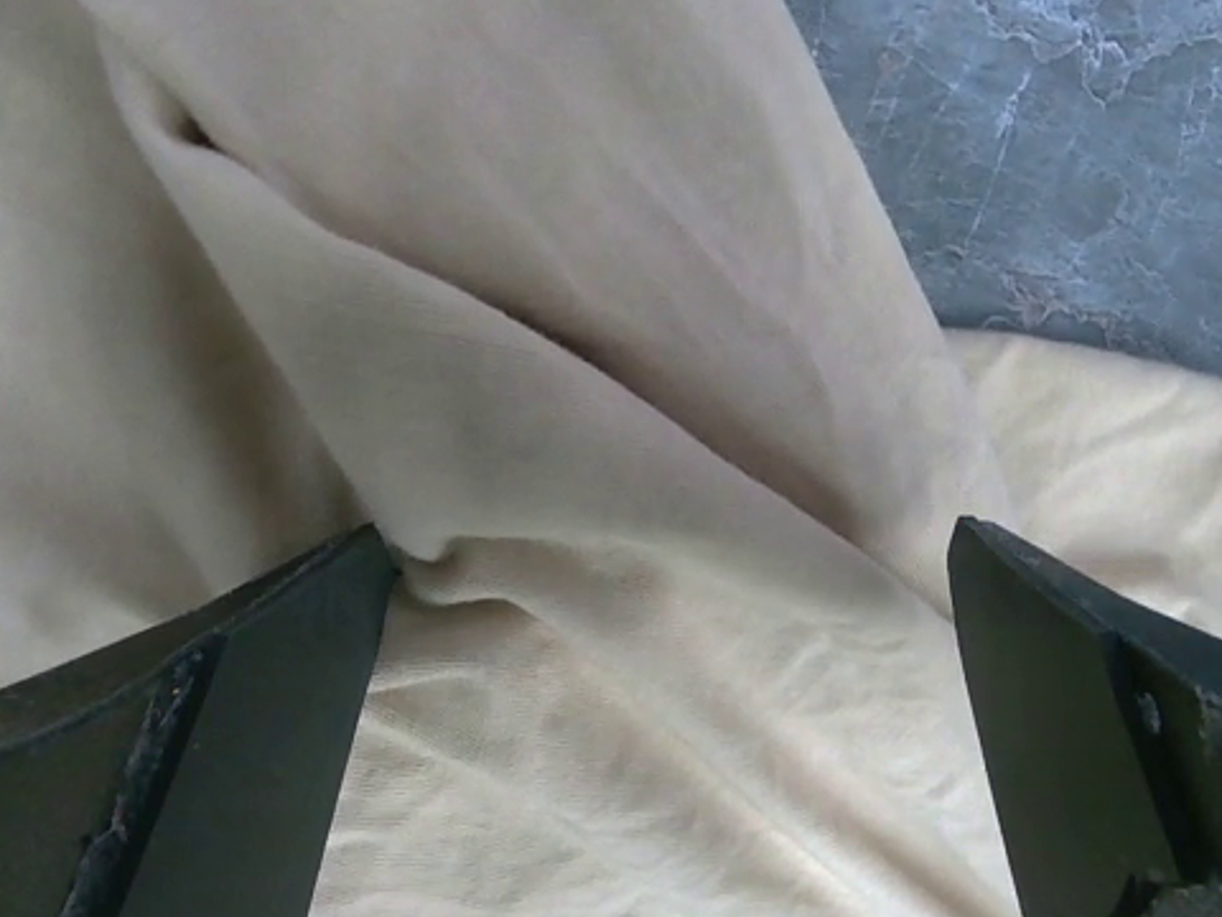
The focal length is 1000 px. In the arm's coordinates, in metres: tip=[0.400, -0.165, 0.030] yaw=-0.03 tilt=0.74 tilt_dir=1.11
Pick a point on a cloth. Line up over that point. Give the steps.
Cloth: pixel (329, 169)
Where the gripper would land: (640, 531)
Gap right in the picture ≈ -0.043 m
Gap up in the picture ≈ 0.055 m
Picture right, in the arm's axes = (cos(yaw), sin(yaw)) = (cos(-0.03), sin(-0.03)) = (1.000, -0.030)
Picture up, in the arm's axes = (-sin(yaw), cos(yaw)) = (0.030, 1.000)
Move = gap right · picture right + gap up · picture up = -0.043 · (1.000, -0.030) + 0.055 · (0.030, 1.000) = (-0.041, 0.056) m
Goal = tip + move = (0.400, -0.165) + (-0.041, 0.056) = (0.359, -0.109) m
Length of the move = √((-0.041)² + 0.056²) = 0.069 m
Lined up before the move (within 0.02 m)? 0.069 ≥ 0.02, so no
